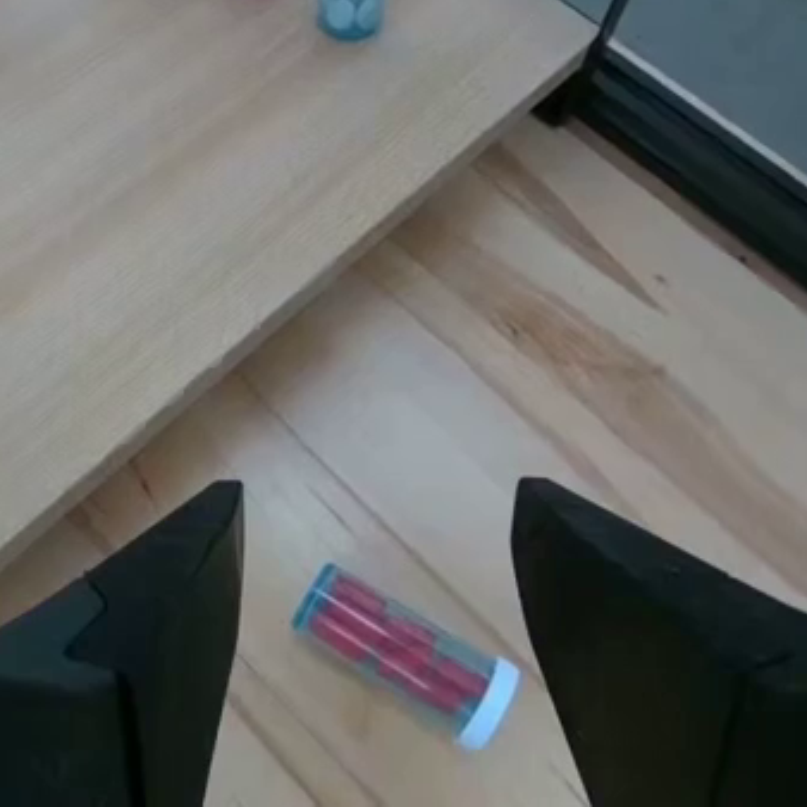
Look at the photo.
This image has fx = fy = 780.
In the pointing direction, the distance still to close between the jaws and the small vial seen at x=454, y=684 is 7.7 centimetres.
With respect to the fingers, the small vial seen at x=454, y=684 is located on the right.
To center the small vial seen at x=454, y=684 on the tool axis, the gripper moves 3.0 centimetres to the right and 10.0 centimetres down.
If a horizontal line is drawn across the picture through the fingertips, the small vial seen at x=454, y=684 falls below it.
